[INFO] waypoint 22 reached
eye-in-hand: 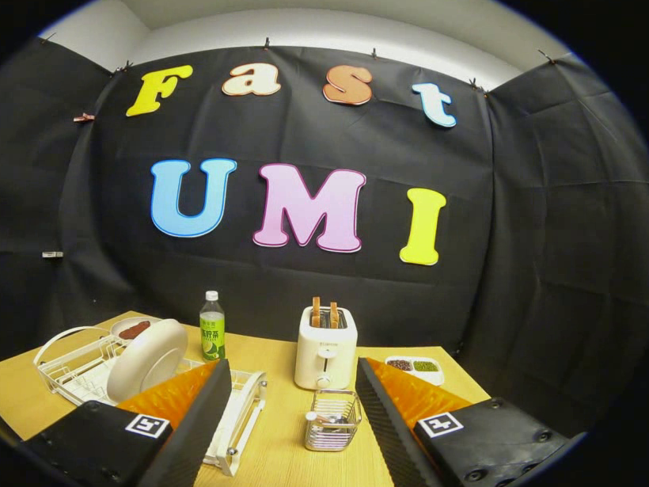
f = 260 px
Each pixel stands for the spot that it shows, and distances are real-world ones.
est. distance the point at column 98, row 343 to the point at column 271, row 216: 26 inches
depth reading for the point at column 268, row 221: 32 inches
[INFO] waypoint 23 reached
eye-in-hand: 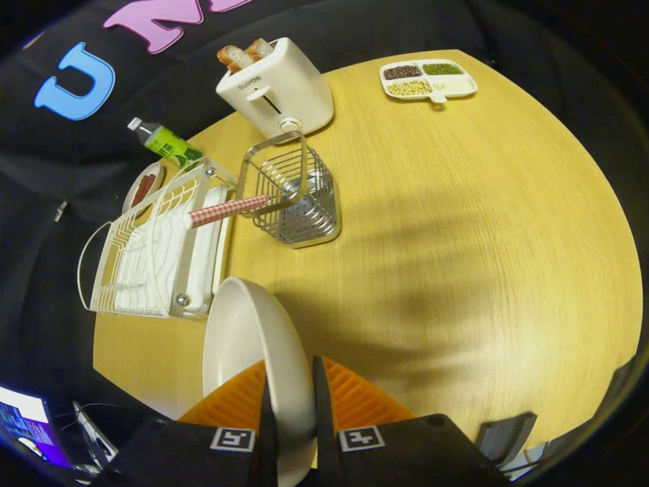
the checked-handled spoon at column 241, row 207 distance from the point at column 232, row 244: 7 inches
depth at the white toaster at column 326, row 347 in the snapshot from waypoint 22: 18 inches
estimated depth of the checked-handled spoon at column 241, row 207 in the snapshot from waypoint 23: 8 inches
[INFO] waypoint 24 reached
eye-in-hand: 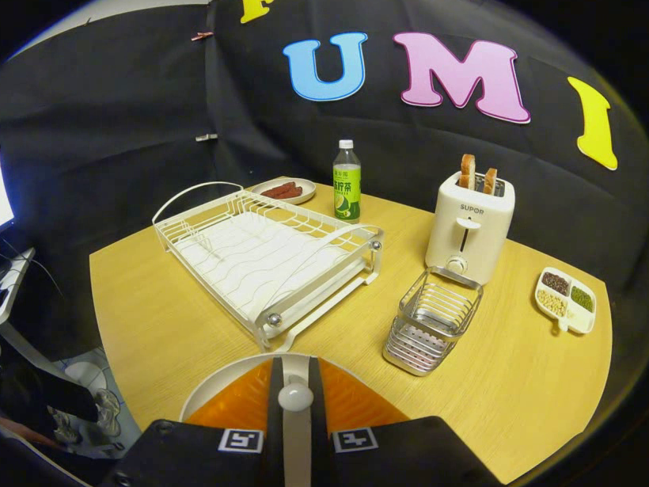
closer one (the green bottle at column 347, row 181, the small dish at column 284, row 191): the green bottle
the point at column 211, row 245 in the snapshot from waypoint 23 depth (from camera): 14 inches
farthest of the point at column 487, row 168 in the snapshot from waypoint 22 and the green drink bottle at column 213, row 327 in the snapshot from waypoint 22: the point at column 487, row 168 in the snapshot from waypoint 22
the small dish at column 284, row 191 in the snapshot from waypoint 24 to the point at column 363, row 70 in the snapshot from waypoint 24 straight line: 20 inches
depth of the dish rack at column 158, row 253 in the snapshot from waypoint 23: 17 inches
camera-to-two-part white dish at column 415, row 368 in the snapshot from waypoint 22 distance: 23 inches
